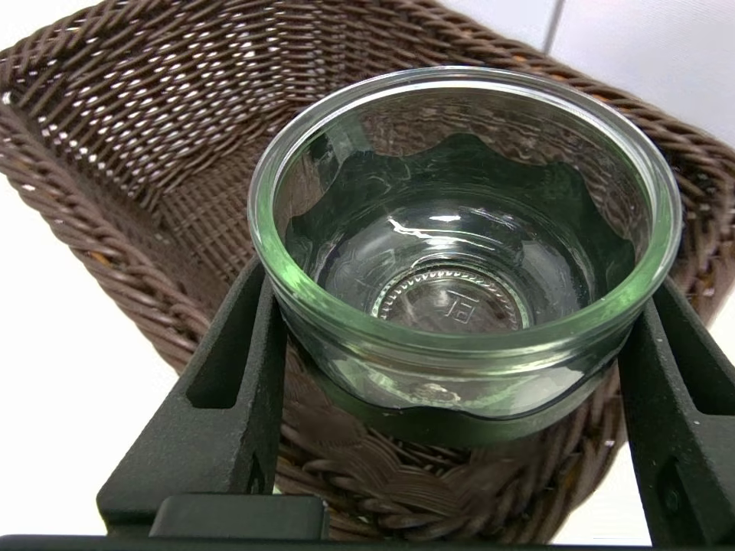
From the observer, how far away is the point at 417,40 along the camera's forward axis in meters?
0.26

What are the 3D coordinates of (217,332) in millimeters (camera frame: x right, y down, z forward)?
(-28, 11, 97)

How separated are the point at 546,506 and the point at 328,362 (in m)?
0.07

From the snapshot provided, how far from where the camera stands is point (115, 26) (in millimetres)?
254

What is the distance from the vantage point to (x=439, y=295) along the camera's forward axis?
136 millimetres

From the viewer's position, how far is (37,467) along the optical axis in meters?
0.22

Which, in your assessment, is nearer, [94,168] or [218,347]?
[218,347]

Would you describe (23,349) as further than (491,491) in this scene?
Yes

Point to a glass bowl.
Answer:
(458, 252)

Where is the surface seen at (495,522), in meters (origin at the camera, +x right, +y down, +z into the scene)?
(0.031, 0.059, 0.116)

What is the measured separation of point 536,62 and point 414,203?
0.424ft

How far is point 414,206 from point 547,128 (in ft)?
0.13

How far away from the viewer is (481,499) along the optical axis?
0.12m

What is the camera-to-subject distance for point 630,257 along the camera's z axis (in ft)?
0.33

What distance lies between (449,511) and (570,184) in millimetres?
85

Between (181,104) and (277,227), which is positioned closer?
(277,227)

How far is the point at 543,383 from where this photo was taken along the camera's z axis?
83 millimetres

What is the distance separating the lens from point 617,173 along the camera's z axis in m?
0.10
